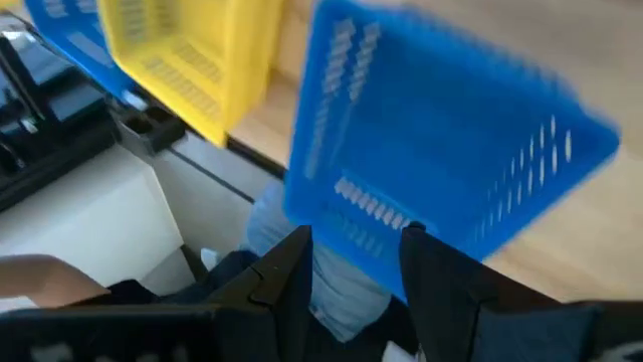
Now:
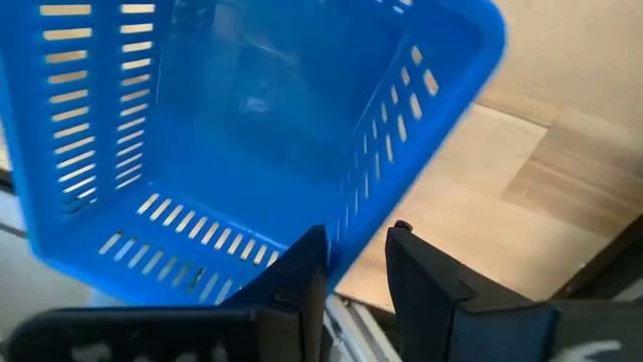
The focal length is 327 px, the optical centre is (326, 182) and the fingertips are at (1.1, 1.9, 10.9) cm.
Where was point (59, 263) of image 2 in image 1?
[297, 217]
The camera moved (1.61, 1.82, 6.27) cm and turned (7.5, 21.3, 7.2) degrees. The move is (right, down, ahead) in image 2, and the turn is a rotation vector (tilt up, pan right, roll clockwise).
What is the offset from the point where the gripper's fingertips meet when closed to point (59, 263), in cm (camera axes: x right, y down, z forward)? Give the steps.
Same point in image 1: (297, 217)
Lens distortion: small
With the camera's turn undone = (297, 217) rotated by (-7.5, -21.3, -7.2) degrees = (170, 280)
Shift in x = 170 - 59 = 111 px
Pixels from centre = 170 - 326 = -156 px
Depth = (focal length * move right - pixels from centre * move ahead) / shift = (327 * 1.61 - (-156) * 6.27) / 111 = (526.47 - (-978.12)) / 111 = 1504.59 / 111 = 13.6 cm
Right of the camera ~ -11.3 cm
Down from the camera ~ 3.4 cm
Offset = (right, down, depth) - fingertips = (-11.3, 3.4, 13.6) - (1.1, 1.9, 10.9) = (-12.4, 1.5, 2.7) cm
Between the fingers? no
